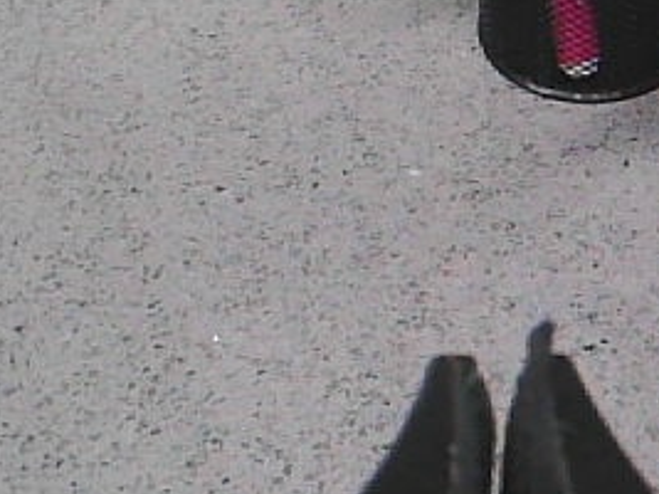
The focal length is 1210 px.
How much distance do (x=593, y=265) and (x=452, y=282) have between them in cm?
4.3

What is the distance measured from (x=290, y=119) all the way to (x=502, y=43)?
0.077 m

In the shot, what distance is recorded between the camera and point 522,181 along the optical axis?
0.388 m

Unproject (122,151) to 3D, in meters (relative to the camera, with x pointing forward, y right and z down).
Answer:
(0.419, -0.068, -0.032)

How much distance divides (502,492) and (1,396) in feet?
0.928

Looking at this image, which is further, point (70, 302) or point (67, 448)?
point (70, 302)

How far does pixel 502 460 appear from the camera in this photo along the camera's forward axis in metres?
0.108

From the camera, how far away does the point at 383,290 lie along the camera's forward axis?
368 millimetres

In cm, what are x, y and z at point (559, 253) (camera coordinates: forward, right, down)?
(36.8, 6.9, 0.2)

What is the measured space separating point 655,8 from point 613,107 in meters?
0.038

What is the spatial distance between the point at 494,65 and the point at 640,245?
0.090m

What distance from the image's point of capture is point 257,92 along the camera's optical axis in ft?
1.407

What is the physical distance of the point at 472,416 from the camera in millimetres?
99

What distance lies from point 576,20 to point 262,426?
0.157 metres

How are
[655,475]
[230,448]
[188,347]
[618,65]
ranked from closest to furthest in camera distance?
[655,475] < [230,448] < [188,347] < [618,65]

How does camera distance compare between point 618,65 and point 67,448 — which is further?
point 618,65

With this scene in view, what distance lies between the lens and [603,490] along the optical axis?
87mm

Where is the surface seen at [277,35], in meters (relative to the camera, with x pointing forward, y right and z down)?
(0.446, -0.019, -0.077)

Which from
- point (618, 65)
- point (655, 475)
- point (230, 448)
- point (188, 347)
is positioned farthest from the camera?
point (618, 65)

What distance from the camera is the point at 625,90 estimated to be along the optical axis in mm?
402

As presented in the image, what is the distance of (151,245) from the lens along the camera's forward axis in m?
0.391

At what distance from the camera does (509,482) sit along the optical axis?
0.321 ft
